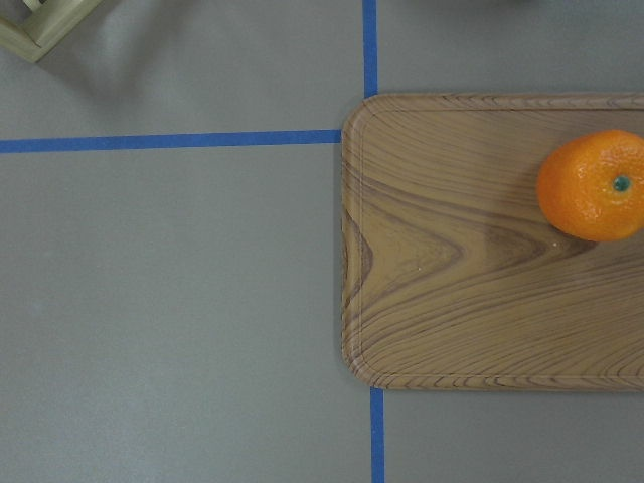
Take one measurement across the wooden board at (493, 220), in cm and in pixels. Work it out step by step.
True size ≈ 21.3 cm
Opposite edges: (493, 96), (493, 388)
Size in the image = 388 - 96 = 292 px
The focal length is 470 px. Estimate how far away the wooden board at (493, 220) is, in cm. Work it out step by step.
Depth = focal length × true size / size in the image = 470 × 21.3 / 292 = 34.3 cm
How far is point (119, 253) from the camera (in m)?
0.362
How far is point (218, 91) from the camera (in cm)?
35.3
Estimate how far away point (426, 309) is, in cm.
34.5
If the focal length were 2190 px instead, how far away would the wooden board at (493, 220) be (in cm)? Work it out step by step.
Depth = focal length × true size / size in the image = 2190 × 21.3 / 292 = 159.8 cm
